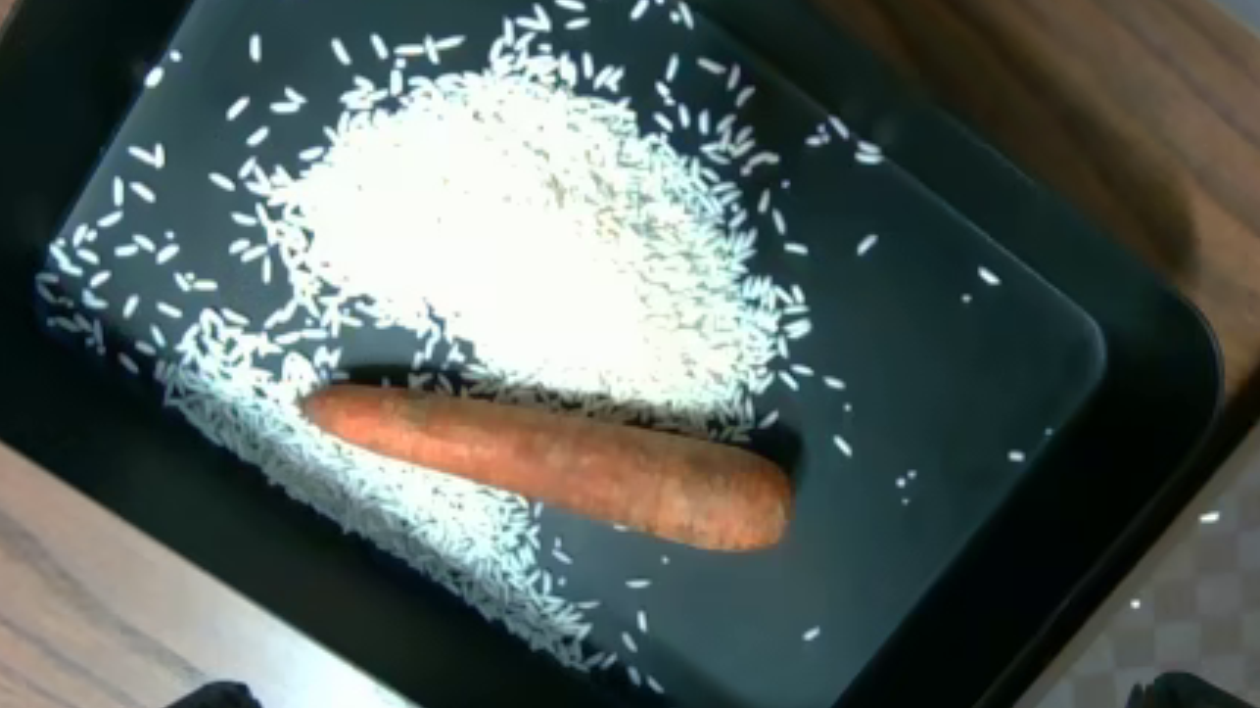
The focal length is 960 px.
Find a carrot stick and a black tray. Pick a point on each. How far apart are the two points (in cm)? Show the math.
Carrot stick: at (553, 459), depth ≈ 24.1 cm
Black tray: at (1035, 539), depth ≈ 25.1 cm
Difference across the image ≈ 12.7 cm
Depth difference = 25.1 - 24.1 = 1.0 cm
Total distance = √(difference across the image² + depth difference²) = √(12.7² + 1.0²) = 12.7 cm
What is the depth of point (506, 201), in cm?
24.6
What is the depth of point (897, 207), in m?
0.25
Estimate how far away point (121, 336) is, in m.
0.25
